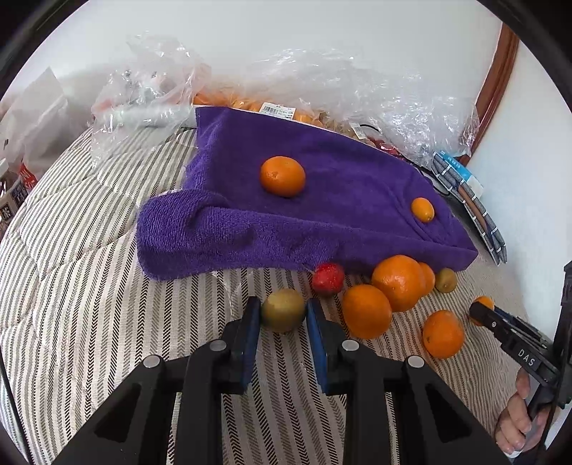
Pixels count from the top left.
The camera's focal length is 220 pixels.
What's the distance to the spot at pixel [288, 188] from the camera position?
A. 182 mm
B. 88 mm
A
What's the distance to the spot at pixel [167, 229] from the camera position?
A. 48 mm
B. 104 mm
B
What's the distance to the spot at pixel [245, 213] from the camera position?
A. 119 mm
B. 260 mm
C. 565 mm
A
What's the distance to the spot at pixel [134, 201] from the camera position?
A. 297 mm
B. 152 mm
B
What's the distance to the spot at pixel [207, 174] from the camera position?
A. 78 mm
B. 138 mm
B
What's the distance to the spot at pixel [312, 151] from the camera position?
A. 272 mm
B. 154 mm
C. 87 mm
A
